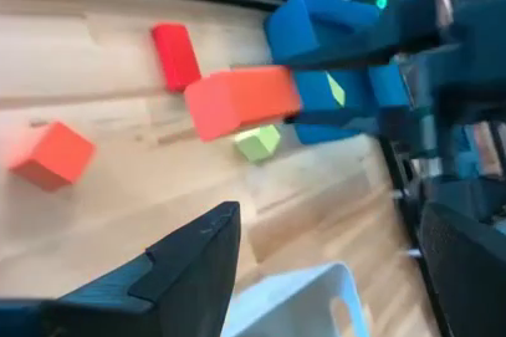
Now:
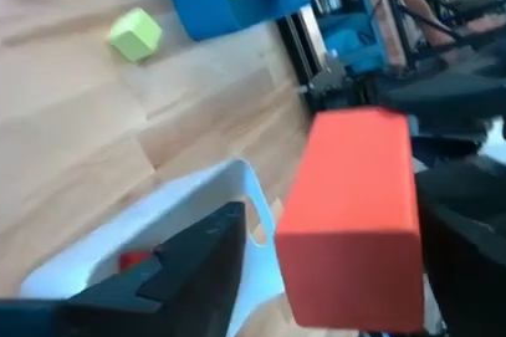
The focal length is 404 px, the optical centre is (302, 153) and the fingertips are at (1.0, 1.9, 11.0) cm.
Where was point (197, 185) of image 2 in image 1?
[296, 287]
